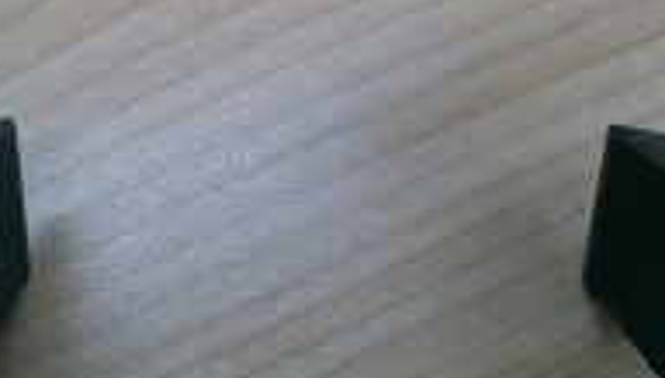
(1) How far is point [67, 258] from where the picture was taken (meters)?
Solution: Around 0.099 m
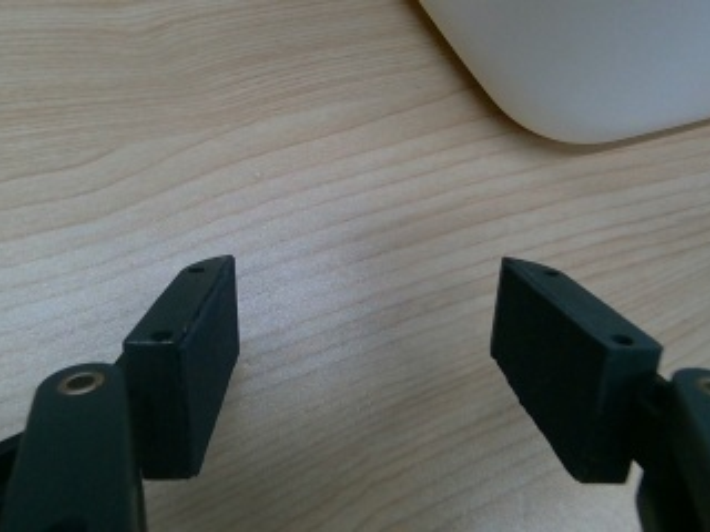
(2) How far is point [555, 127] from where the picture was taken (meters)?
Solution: Around 0.151 m
